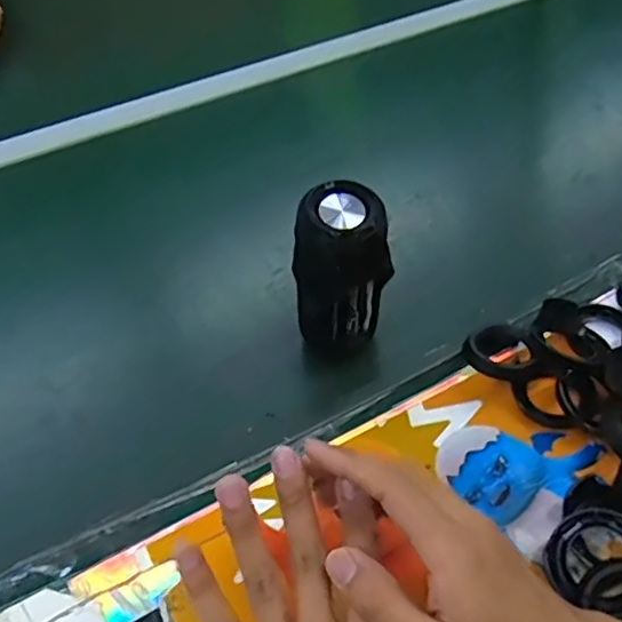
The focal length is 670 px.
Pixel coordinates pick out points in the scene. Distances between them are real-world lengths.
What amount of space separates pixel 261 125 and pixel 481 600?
84.0cm

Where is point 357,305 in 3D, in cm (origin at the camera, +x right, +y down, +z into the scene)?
(3.6, -0.4, 52.1)

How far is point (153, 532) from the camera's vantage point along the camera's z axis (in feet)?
1.49

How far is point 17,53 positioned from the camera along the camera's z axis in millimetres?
1302

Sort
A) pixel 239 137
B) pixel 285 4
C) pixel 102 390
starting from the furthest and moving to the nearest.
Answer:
pixel 285 4, pixel 239 137, pixel 102 390

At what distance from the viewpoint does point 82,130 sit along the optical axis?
995 mm

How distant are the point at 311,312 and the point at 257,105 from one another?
593mm

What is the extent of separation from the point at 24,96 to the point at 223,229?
57.7 centimetres

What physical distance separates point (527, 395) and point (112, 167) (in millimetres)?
750

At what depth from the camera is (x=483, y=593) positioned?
32.2cm

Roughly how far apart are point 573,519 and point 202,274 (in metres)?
0.79

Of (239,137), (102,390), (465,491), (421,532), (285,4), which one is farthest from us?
(285,4)

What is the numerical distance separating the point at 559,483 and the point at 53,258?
83.3cm

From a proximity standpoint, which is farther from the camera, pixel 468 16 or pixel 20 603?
pixel 468 16

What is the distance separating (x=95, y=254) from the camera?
1.06m

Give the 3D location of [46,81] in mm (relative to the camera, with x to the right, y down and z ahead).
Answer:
(-533, -461, 1363)

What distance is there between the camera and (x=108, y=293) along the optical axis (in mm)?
1079

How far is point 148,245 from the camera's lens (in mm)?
1081

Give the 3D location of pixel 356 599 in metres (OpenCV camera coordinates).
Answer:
(0.023, 0.146, 0.336)

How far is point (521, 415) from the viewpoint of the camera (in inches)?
19.76

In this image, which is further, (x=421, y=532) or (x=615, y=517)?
(x=615, y=517)

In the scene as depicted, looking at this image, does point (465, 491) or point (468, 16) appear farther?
point (468, 16)

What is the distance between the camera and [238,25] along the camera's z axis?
1.52 meters
